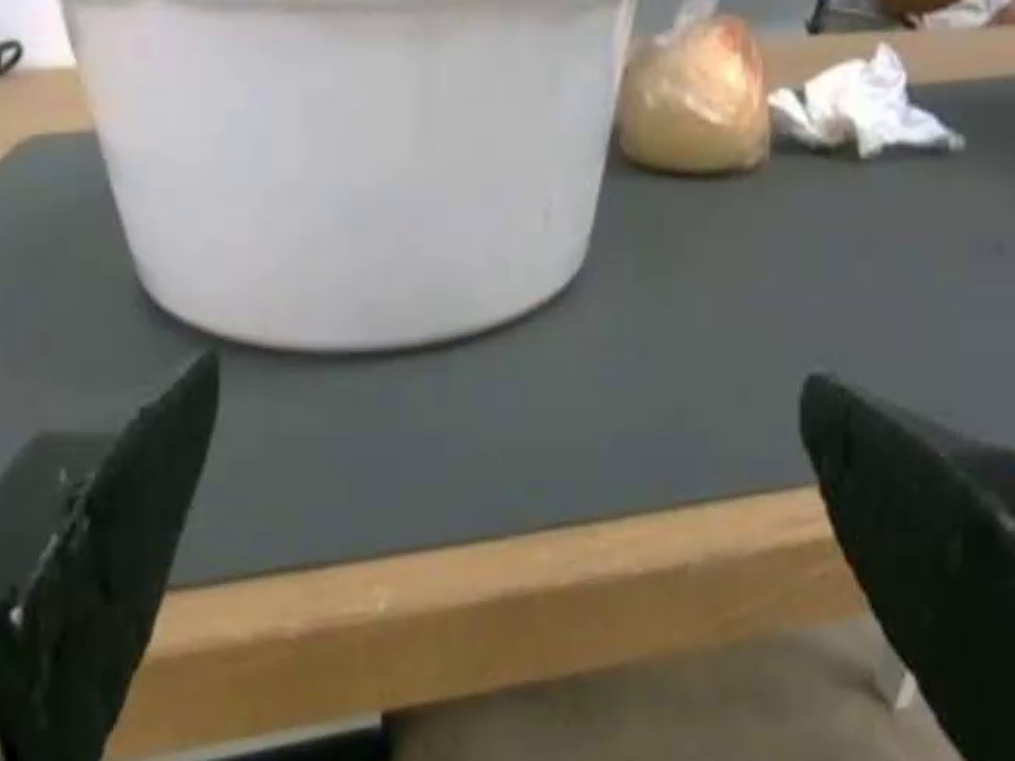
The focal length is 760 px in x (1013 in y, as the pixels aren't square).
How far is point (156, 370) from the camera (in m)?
0.245
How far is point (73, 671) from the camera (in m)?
0.086
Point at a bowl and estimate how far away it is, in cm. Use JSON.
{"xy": [356, 131], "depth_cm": 21.0}
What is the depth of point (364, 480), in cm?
20.5
